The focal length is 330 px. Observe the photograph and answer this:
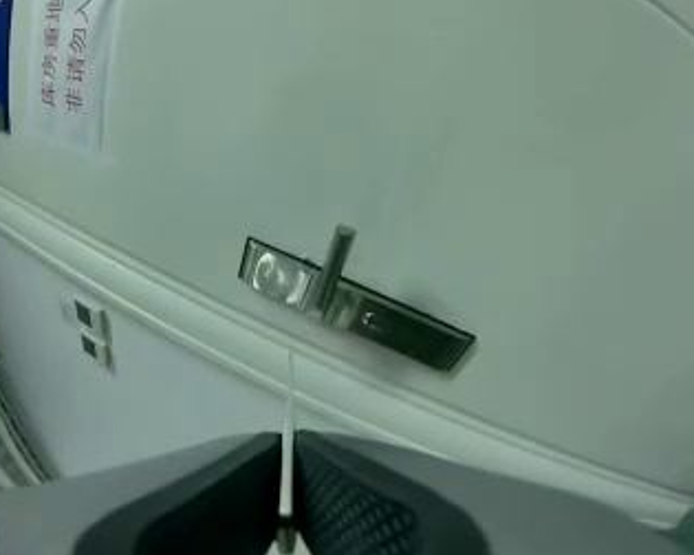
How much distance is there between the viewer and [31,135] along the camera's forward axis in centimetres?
42.3

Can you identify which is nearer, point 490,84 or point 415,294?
point 490,84

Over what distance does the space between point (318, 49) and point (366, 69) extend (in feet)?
0.188

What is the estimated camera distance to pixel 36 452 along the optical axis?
1501 millimetres

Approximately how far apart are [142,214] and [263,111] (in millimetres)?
265

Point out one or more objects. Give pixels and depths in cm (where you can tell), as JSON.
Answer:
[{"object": "key", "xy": [289, 452]}, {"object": "lock plate", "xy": [353, 300], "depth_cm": 43.6}]

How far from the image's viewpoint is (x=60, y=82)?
36.8 centimetres

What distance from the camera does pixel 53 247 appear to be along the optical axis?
517 millimetres

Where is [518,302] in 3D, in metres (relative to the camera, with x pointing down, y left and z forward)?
(0.032, -0.214, 0.403)

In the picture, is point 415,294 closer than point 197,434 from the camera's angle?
Yes

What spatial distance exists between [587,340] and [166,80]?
2.123ft

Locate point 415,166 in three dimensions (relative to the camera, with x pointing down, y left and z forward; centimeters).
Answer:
(-12.0, -7.6, 35.6)

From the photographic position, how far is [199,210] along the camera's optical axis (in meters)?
0.432

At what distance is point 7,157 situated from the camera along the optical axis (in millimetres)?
459

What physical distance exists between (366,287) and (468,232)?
14.2 cm

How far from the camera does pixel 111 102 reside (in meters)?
0.375

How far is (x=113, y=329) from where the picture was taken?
23.95 inches

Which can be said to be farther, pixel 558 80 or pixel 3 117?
pixel 3 117
